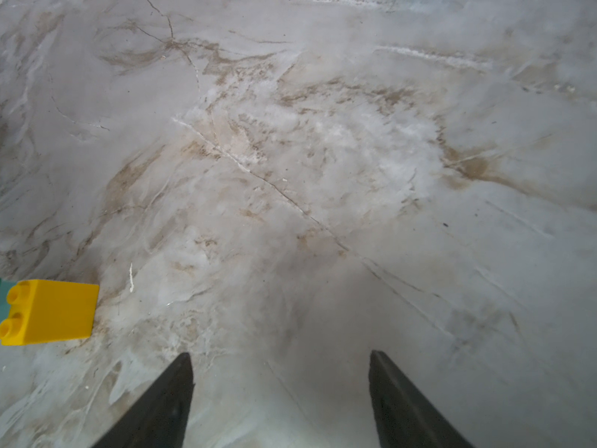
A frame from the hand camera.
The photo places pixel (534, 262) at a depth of 124 mm.
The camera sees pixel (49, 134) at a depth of 221 mm.
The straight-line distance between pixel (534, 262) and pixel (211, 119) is 207 mm.
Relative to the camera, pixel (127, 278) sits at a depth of 163 mm.
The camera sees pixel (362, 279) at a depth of 136 mm.
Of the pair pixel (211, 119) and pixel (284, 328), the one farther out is pixel (211, 119).
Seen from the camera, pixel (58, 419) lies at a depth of 145 mm.
